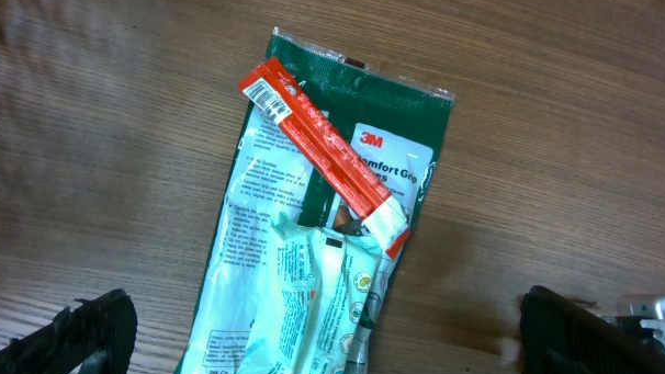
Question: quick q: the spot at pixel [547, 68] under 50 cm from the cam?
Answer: yes

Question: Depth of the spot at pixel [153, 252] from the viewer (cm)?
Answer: Maybe 24.4 cm.

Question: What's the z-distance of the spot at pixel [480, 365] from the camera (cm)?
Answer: 26.8 cm from the camera.

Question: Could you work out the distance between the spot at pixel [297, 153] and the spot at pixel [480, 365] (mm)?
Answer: About 210 mm.

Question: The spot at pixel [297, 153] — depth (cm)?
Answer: Roughly 24.1 cm from the viewpoint.

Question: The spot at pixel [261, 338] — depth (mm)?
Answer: Roughly 217 mm.

